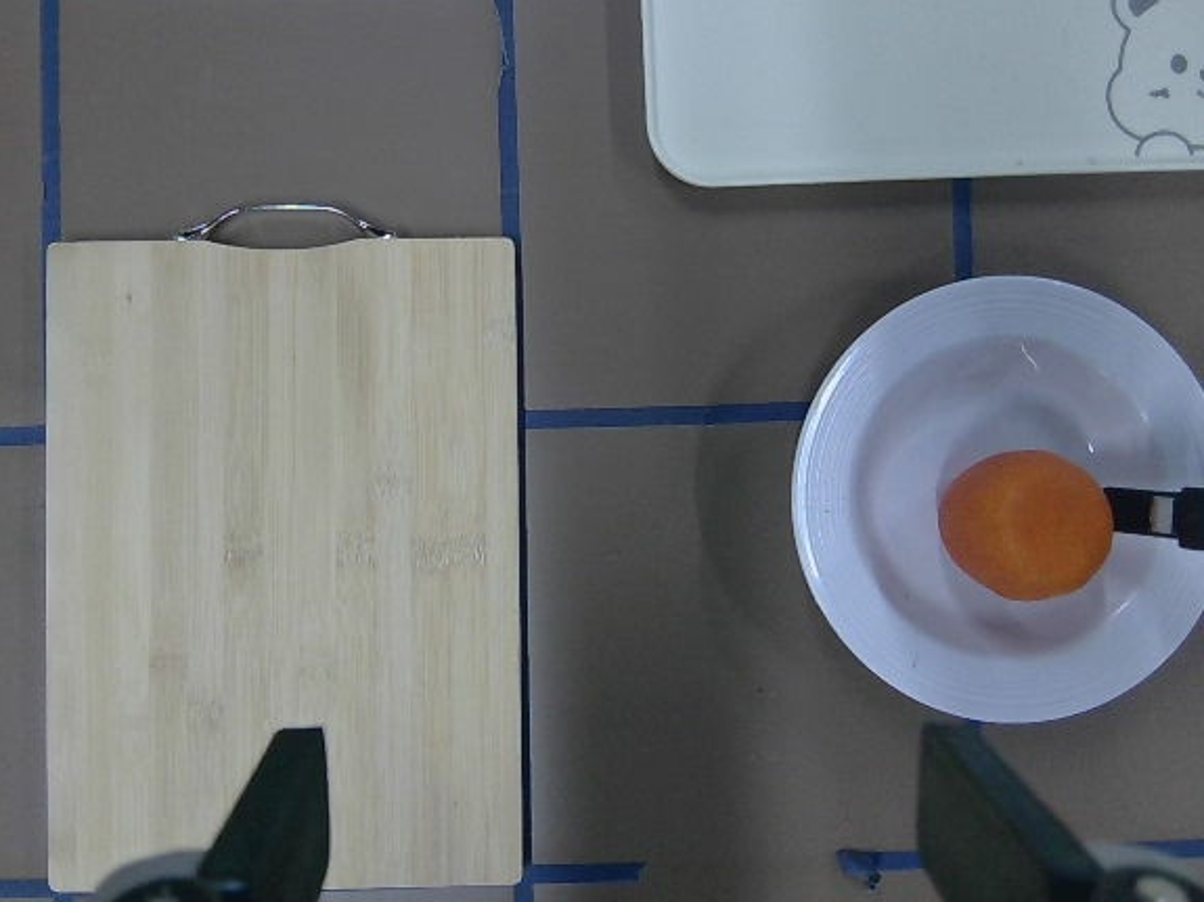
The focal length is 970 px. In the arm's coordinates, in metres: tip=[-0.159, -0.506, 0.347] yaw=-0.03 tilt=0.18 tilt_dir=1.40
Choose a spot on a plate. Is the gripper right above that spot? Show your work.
Plate: pixel (987, 367)
Spot straight below the gripper: (553, 552)
Offset right in the picture ≈ 0.225 m
Offset up in the picture ≈ 0.094 m
Picture right, in the arm's axes = (cos(yaw), sin(yaw)) = (cos(-0.03), sin(-0.03)) = (1.000, -0.030)
Picture up, in the arm's axes = (-sin(yaw), cos(yaw)) = (0.030, 1.000)
Move = offset right · picture right + offset up · picture up = 0.225 · (1.000, -0.030) + 0.094 · (0.030, 1.000) = (0.228, 0.087) m
Goal = tip + move = (-0.159, -0.506) + (0.228, 0.087) = (0.069, -0.419) m
Distance to move = √(0.228² + 0.087²) = 0.244 m
Lined up (within 0.02 m)? 0.244 ≥ 0.02, so no
